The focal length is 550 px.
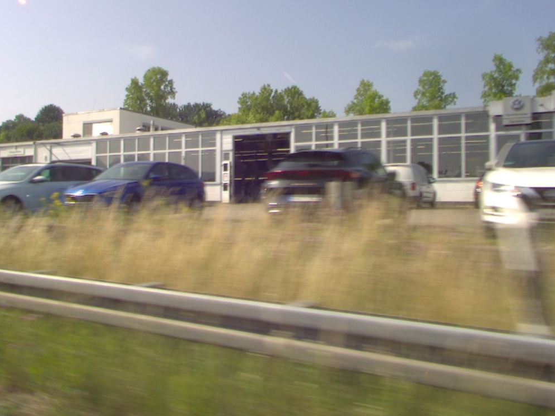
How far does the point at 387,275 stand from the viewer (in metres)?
4.94

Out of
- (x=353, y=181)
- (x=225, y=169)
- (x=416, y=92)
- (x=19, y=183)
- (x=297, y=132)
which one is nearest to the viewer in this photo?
(x=353, y=181)

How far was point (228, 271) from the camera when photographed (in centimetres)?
453

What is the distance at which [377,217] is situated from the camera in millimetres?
5469

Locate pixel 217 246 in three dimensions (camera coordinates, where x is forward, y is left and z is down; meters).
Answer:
(5.58, 0.62, 0.38)

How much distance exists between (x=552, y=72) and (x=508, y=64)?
9297 millimetres

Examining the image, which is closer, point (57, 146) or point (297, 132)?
point (297, 132)

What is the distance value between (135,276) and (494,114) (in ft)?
79.7

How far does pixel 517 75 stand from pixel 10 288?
2895 inches

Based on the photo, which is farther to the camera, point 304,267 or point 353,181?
point 353,181

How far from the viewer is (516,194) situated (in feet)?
25.3

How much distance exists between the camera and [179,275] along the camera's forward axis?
15.0 feet

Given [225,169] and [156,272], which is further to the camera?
[225,169]

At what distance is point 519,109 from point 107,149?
2602cm

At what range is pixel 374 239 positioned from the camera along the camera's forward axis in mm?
5474

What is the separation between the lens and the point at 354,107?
3141 inches

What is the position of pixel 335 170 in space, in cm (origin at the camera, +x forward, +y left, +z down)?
(884, -90, -58)

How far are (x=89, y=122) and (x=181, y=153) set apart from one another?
28.8 m

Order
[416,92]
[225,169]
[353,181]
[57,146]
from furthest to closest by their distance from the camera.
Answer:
[416,92]
[57,146]
[225,169]
[353,181]

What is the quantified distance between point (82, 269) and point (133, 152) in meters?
31.2

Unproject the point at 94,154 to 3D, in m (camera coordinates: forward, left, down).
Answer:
(37.21, 12.82, -3.60)

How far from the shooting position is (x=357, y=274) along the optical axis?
14.9ft

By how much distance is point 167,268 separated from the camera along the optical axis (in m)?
5.14
